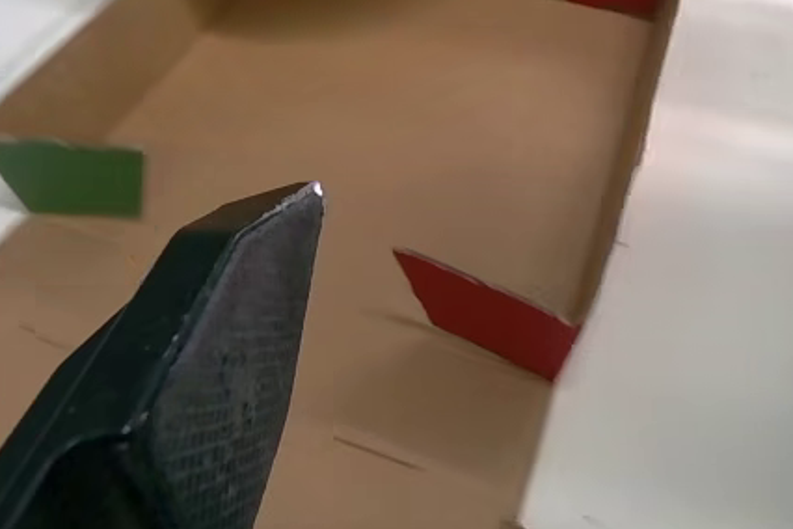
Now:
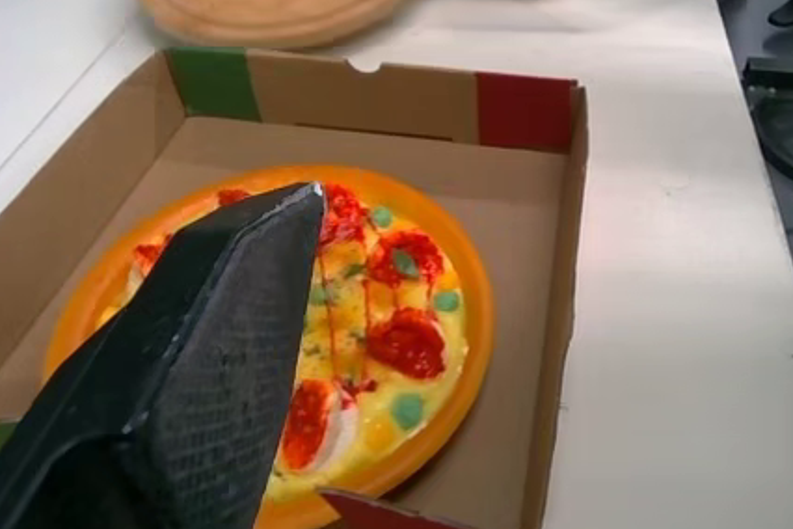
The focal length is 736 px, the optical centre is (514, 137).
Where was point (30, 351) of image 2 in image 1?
[138, 115]
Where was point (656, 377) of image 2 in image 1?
[710, 228]
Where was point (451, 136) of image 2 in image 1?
out of view
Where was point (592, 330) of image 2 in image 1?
[654, 179]
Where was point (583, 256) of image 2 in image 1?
[655, 114]
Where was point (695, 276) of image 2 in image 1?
[762, 149]
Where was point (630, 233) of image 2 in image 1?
[704, 102]
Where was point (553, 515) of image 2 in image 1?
[594, 325]
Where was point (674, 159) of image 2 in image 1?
[759, 43]
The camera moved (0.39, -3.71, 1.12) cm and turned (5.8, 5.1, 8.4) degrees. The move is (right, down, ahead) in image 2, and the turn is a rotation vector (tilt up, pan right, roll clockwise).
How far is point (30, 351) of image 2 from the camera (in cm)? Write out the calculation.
Same point in image 1: (138, 115)
Lens distortion: small
With the camera's turn undone = (138, 115) rotated by (-5.8, -5.1, -8.4) degrees = (55, 254)
Parallax in y = 254 - 351 = -97 px
Pixels from centre = 254 - 137 = 117 px
Depth = (focal length · move down - pixels from centre · move ahead) / parallax = (736 · (-3.71) - 117 · 1.12) / (-97) = (-2730.56 - 131.04) / (-97) = -2861.6 / (-97) = 29.5 cm
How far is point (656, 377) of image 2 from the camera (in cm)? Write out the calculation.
Same point in image 1: (710, 228)
Lens distortion: small
With the camera's turn undone = (710, 228) rotated by (-5.8, -5.1, -8.4) degrees = (660, 277)
Parallax in y = 277 - 377 = -100 px
Pixels from centre = 277 - 137 = 140 px
Depth = (focal length · move down - pixels from centre · move ahead) / parallax = (736 · (-3.71) - 140 · 1.12) / (-100) = (-2730.56 - 156.8) / (-100) = -2887.36 / (-100) = 28.9 cm
